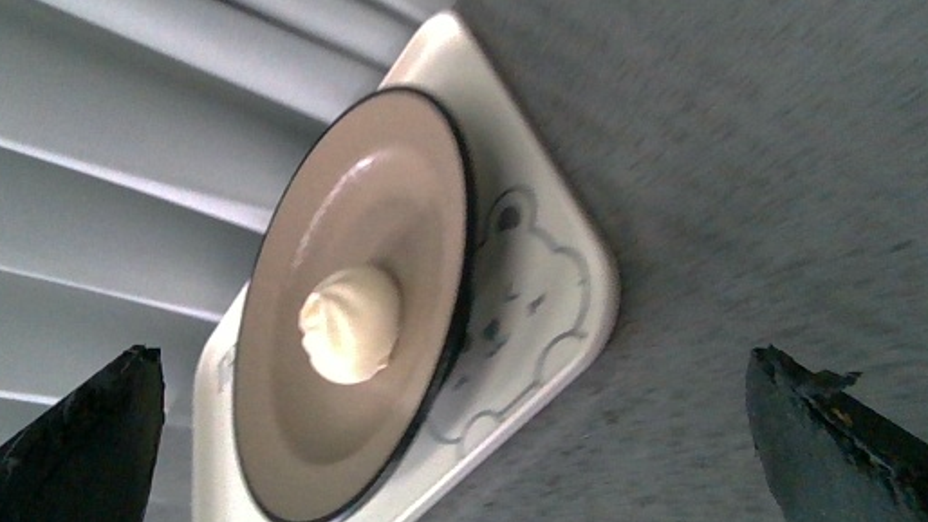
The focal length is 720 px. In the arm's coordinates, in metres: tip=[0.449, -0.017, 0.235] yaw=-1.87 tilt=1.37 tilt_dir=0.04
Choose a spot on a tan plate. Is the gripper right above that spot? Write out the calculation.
Tan plate: pixel (380, 194)
Going straight down, the gripper lands: right of the picture
Offset right in the picture ≈ -0.186 m
Offset up in the picture ≈ 0.200 m
Picture right, in the arm's axes = (cos(yaw), sin(yaw)) = (cos(-1.87), sin(-1.87)) = (-0.295, -0.956)
Picture up, in the arm's axes = (-sin(yaw), cos(yaw)) = (0.956, -0.295)
Move = offset right × picture right + offset up × picture up = -0.186 × (-0.295, -0.956) + 0.200 × (0.956, -0.295) = (0.246, 0.119) m
Target = tip + move = (0.449, -0.017) + (0.246, 0.119) = (0.695, 0.102) m
Length of the move = √(0.246² + 0.119²) = 0.273 m
Lined up (within 0.02 m)? 0.273 ≥ 0.02, so no
